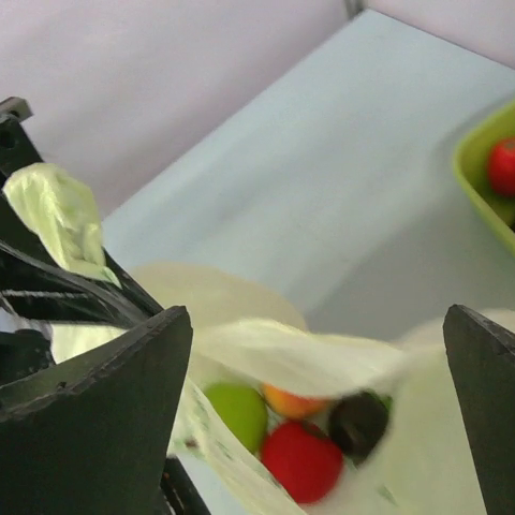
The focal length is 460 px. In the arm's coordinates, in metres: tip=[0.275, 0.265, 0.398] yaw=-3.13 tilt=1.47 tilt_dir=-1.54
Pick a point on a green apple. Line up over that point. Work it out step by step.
Green apple: at (238, 413)
Going straight down, the gripper lands at: (415, 479)
Offset right in the image ≈ -0.171 m
Offset up in the image ≈ 0.062 m
Image right, in the arm's axes = (cos(yaw), sin(yaw)) = (cos(-3.13), sin(-3.13)) = (-1.000, -0.012)
Image up, in the arm's axes = (-sin(yaw), cos(yaw)) = (0.012, -1.000)
Move = offset right × image right + offset up × image up = -0.171 × (-1.000, -0.012) + 0.062 × (0.012, -1.000) = (0.172, -0.060) m
Goal = tip + move = (0.275, 0.265) + (0.172, -0.060) = (0.447, 0.205) m
Distance to move = √(0.172² + (-0.060)²) = 0.182 m
Lined up before the move (within 0.02 m)? 0.182 ≥ 0.02, so no
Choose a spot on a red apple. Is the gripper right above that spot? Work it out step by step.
Red apple: at (303, 461)
Going straight down, the gripper lands at: (415, 479)
Offset right in the image ≈ -0.102 m
Offset up in the image ≈ 0.013 m
Image right, in the arm's axes = (cos(yaw), sin(yaw)) = (cos(-3.13), sin(-3.13)) = (-1.000, -0.012)
Image up, in the arm's axes = (-sin(yaw), cos(yaw)) = (0.012, -1.000)
Move = offset right × image right + offset up × image up = -0.102 × (-1.000, -0.012) + 0.013 × (0.012, -1.000) = (0.102, -0.012) m
Goal = tip + move = (0.275, 0.265) + (0.102, -0.012) = (0.377, 0.253) m
Distance to move = √(0.102² + (-0.012)²) = 0.103 m
Lined up (within 0.02 m)? 0.103 ≥ 0.02, so no
